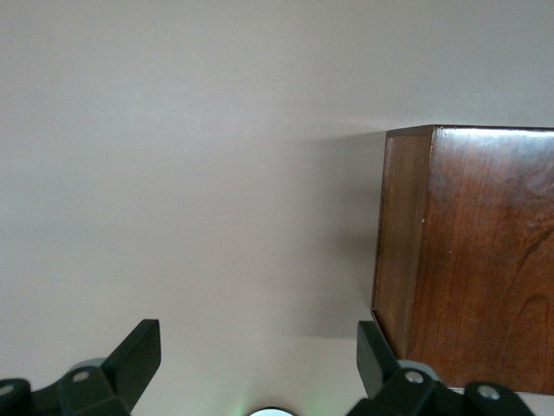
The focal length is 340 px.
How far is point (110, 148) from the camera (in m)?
0.62
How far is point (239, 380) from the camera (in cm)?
70.2
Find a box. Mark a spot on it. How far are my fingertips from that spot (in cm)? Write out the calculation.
Where the fingertips would meet: pixel (258, 338), depth ≈ 16.4 cm
Box: pixel (467, 259), depth ≈ 41.1 cm
Forward = object depth − fingertip depth = 41.1 − 16.4 = 24.7 cm
Right of the fingertips ≈ 24.2 cm
Down from the fingertips ≈ -0.3 cm
Total distance = √(forward² + right² + down²) = √(24.7² + 24.2² + (-0.3)²) = 34.6 cm
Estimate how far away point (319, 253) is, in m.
0.64
